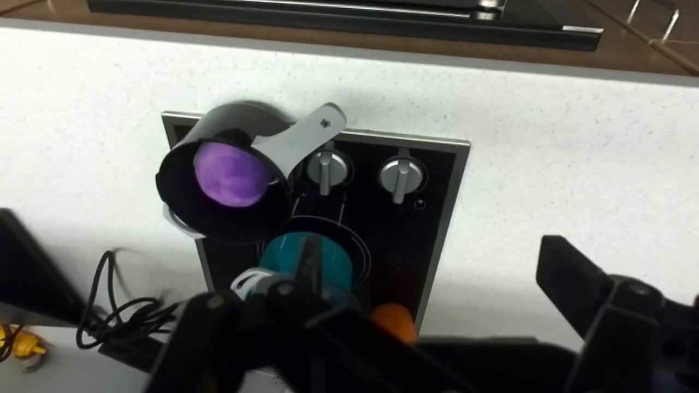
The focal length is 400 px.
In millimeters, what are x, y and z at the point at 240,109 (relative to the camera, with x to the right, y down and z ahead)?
(-99, -78, 355)

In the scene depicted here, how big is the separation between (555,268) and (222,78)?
0.322 meters

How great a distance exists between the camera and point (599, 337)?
0.289 feet

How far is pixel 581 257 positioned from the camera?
134mm

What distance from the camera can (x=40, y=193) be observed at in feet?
1.598

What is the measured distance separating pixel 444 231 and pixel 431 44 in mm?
209

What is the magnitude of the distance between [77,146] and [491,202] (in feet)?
1.468

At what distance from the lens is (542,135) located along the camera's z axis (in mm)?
366

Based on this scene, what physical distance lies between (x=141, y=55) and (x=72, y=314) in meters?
0.458

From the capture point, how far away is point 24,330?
699 millimetres

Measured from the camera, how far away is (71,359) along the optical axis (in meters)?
0.749

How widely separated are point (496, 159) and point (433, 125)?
0.235 ft

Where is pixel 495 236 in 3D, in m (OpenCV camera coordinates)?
(0.160, 0.044, 0.448)

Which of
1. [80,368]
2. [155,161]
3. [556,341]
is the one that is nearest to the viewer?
[155,161]

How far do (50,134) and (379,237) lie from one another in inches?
14.67

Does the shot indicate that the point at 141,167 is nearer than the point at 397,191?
No

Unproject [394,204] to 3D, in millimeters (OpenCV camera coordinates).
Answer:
(46, 8, 429)

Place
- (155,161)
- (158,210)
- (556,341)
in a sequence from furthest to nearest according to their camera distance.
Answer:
1. (556,341)
2. (158,210)
3. (155,161)

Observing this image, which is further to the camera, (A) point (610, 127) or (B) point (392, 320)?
(B) point (392, 320)

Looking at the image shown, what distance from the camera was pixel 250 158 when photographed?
0.346 m

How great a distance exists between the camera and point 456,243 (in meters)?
0.460

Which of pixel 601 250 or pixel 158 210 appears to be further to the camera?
pixel 158 210

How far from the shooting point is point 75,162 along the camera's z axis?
449mm
